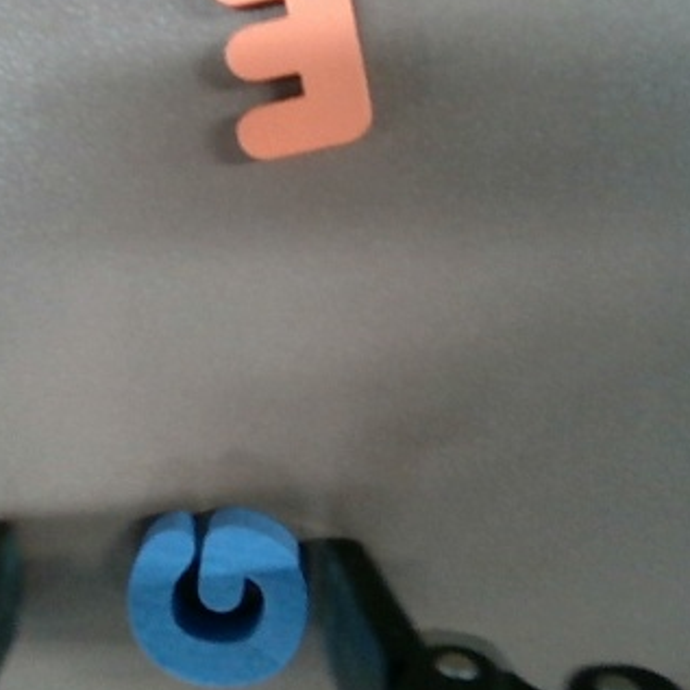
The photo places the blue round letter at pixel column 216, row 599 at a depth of 14.4 centimetres.
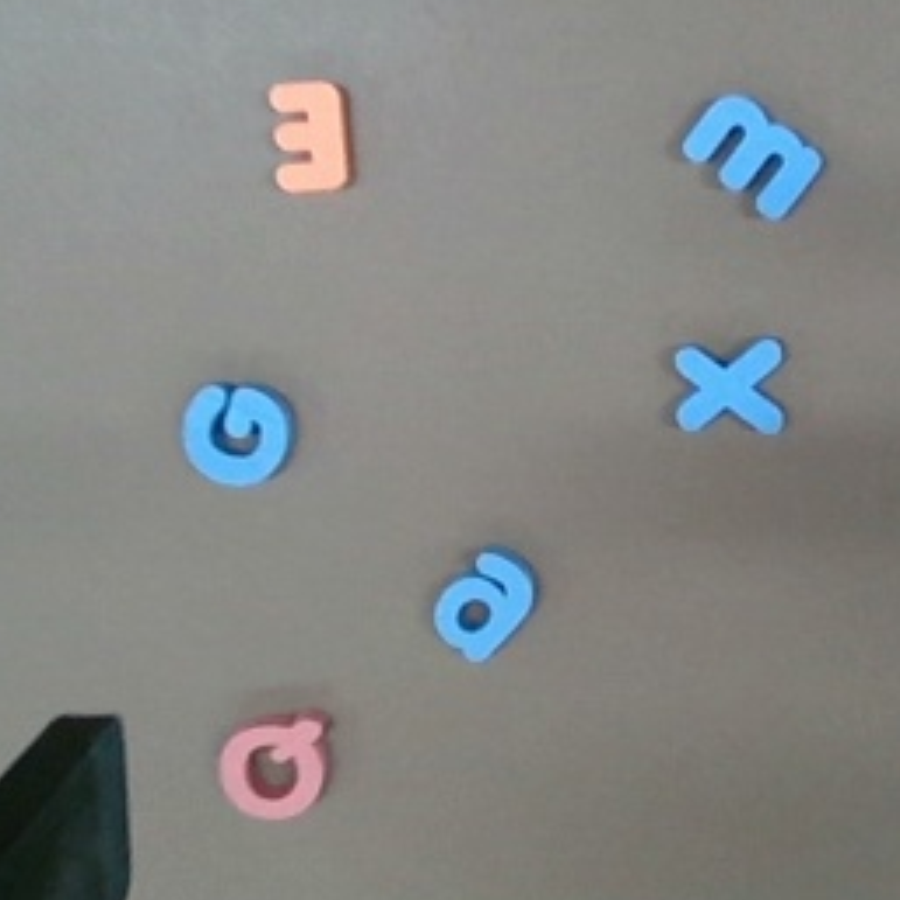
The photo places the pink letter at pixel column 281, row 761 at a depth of 43.2 centimetres.
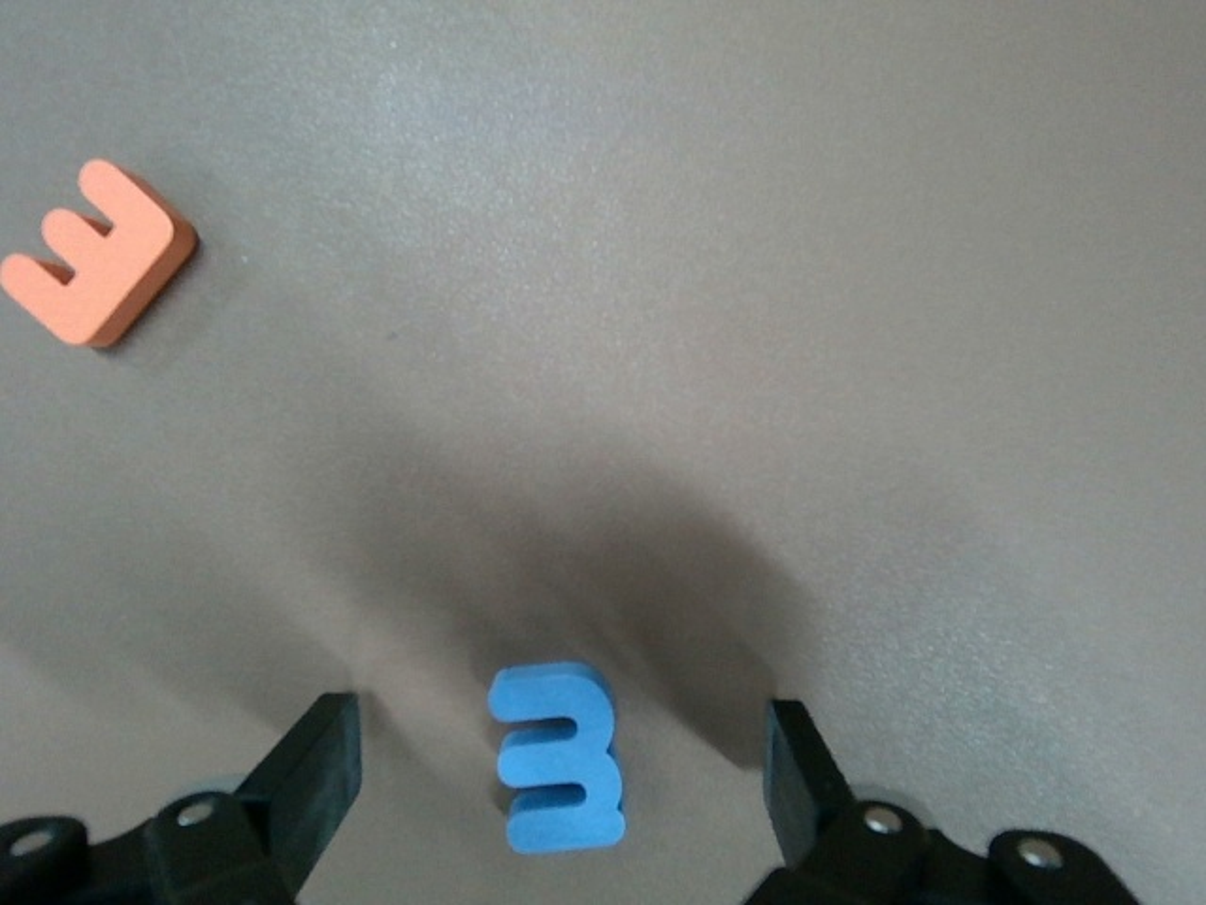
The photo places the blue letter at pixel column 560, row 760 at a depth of 14.5 centimetres.
